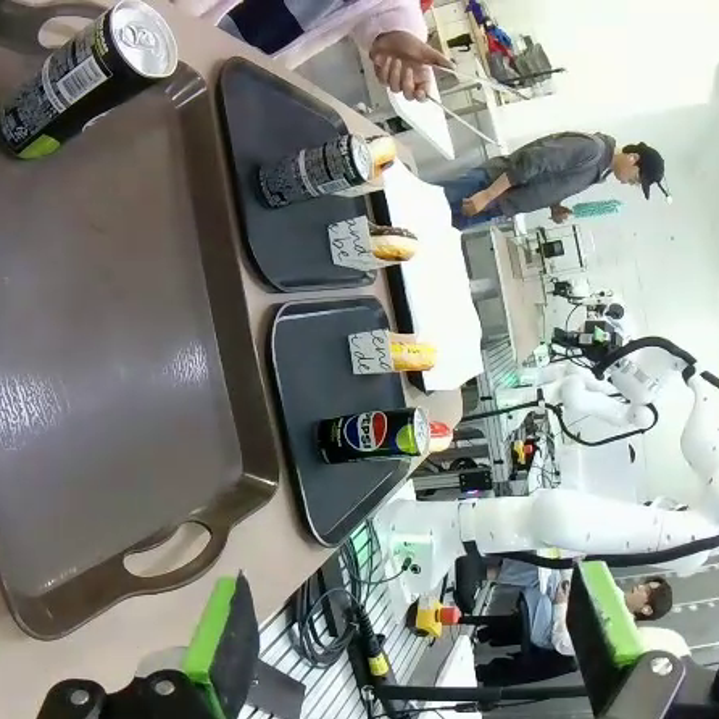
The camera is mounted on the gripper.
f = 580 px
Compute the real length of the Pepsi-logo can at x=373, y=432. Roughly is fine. It measures roughly 5 inches.
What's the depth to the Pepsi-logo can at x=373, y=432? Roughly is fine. 24 inches from the camera.
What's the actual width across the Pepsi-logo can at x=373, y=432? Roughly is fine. Approximately 2 inches.
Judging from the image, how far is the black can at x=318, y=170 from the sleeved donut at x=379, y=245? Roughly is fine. Somewhere around 8 inches.
